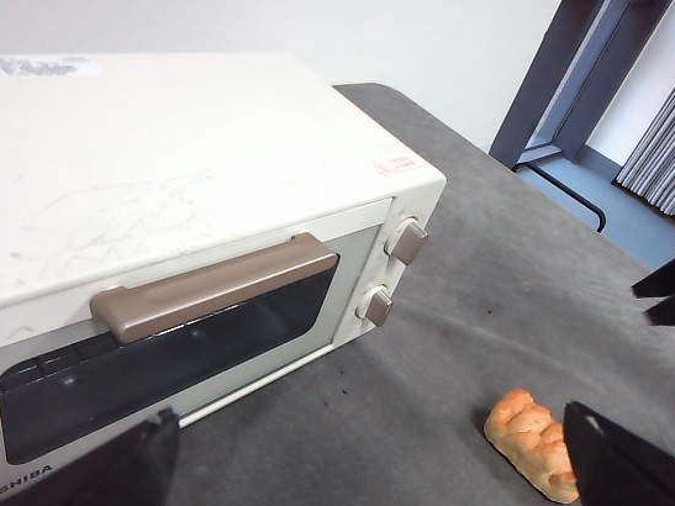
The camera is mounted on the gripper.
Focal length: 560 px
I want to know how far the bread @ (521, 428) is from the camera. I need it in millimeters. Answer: 504
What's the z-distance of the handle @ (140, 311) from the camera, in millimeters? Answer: 257
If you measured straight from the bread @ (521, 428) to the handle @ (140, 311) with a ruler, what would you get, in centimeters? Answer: 36.3
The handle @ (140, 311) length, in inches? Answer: 5.3
